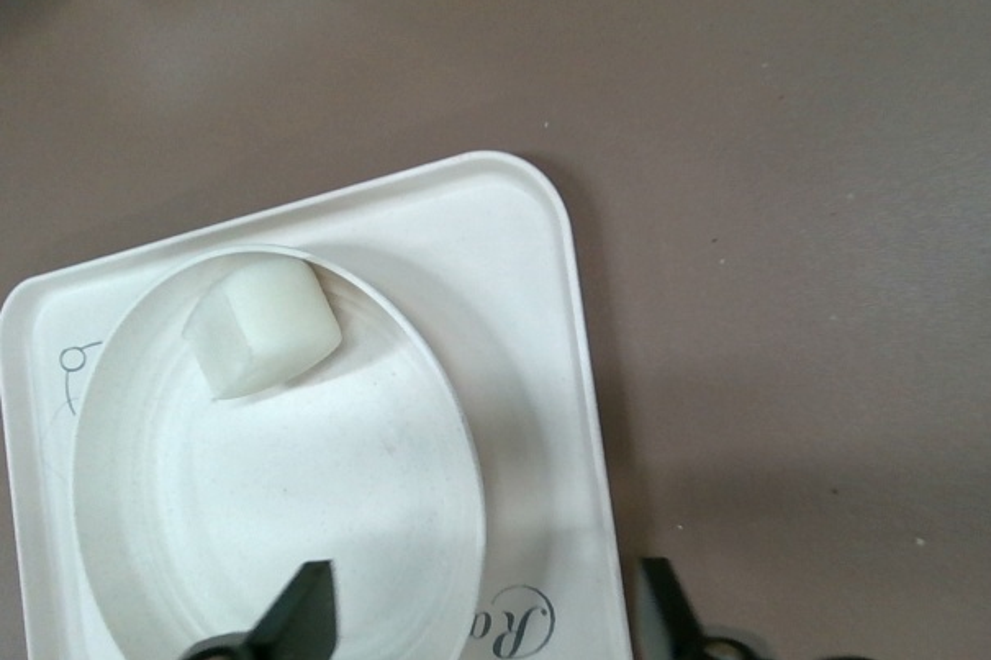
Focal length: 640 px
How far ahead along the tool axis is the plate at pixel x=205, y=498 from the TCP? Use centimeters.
11.7
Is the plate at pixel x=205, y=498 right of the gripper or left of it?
left
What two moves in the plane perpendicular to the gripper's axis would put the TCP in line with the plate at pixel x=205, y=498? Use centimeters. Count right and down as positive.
-13.2, 2.0
